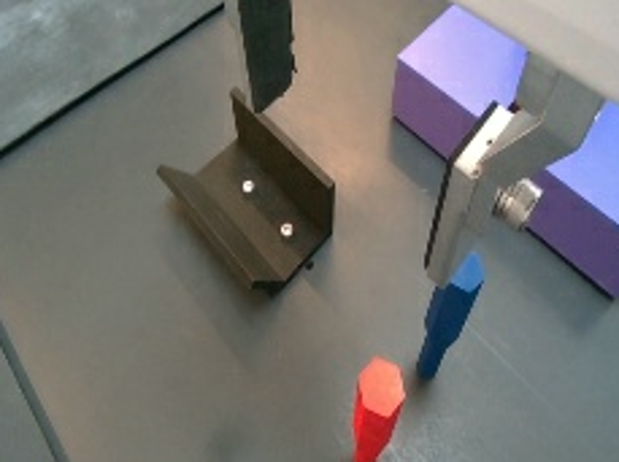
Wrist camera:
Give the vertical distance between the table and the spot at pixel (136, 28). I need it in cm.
2.0
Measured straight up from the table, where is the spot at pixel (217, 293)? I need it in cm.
0.0
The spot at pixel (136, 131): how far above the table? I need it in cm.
0.0
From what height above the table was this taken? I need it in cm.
29.0
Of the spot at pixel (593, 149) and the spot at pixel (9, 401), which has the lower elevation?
spot at pixel (9, 401)
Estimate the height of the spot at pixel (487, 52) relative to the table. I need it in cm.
5.4
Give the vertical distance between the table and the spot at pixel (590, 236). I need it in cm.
3.3
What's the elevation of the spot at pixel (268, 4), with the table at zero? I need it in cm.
20.8
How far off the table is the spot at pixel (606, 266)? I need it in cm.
2.3
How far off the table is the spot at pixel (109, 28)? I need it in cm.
2.8
